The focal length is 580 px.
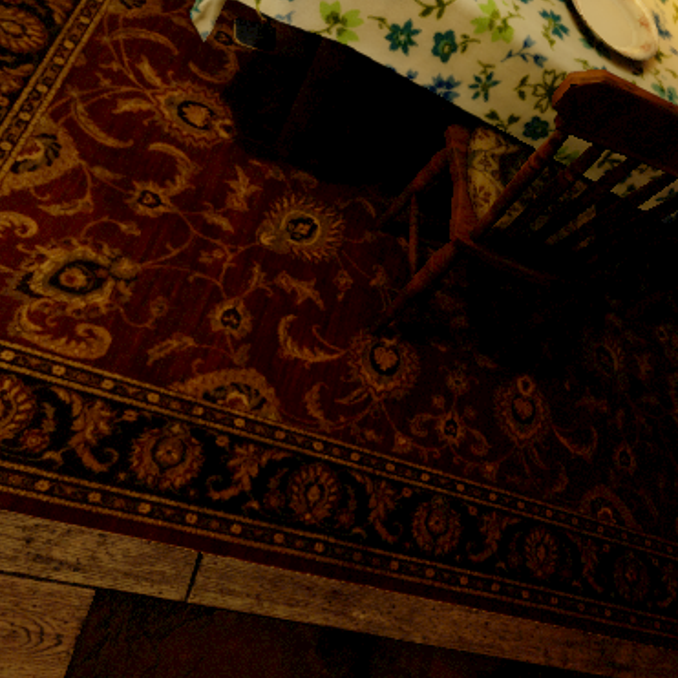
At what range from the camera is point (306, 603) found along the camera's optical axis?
1.53m

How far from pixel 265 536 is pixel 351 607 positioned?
31 centimetres

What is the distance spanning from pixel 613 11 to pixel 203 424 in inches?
59.9

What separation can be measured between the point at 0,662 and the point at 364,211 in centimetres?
159

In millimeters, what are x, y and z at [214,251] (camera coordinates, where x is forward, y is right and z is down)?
(1853, -350, -250)

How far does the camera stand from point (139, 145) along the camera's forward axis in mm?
1915

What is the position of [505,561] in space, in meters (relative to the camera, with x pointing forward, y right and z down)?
(1.74, 0.53, 0.71)

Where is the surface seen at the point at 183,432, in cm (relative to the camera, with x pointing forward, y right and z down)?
(161, -39, 25)

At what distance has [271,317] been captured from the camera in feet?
5.99

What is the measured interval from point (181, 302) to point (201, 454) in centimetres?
44

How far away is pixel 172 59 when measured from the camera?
6.82 ft

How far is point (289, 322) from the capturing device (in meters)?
1.84

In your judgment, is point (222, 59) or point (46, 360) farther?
point (222, 59)

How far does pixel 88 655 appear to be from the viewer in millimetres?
1381

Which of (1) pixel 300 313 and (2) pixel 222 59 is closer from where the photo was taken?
(1) pixel 300 313

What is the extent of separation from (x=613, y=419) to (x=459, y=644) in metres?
1.05

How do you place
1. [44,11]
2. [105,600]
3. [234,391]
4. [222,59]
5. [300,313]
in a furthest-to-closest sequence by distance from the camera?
[222,59]
[44,11]
[300,313]
[234,391]
[105,600]

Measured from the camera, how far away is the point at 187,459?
62.4 inches

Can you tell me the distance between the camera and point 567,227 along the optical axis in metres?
1.54

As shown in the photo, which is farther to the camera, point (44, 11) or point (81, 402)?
point (44, 11)

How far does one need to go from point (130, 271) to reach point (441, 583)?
1.25 metres

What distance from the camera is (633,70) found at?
4.75ft

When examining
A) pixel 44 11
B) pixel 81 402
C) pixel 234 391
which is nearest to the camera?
pixel 81 402
